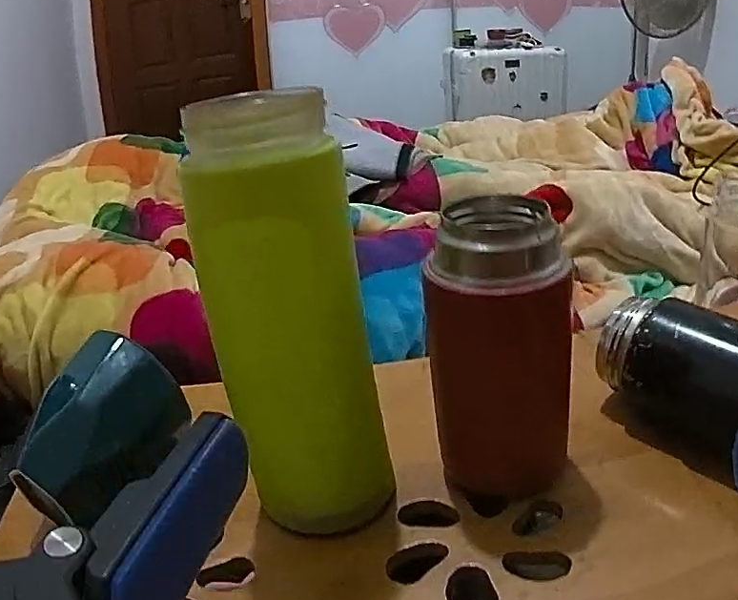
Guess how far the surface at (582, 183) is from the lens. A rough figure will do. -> Roughly 0.66 m.
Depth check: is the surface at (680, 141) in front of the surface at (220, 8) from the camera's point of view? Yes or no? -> Yes.
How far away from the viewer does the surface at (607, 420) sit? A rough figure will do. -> Roughly 0.29 m.
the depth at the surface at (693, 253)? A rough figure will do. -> Roughly 0.62 m.
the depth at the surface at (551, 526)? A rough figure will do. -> Roughly 0.23 m.
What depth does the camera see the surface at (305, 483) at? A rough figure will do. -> Roughly 0.24 m.
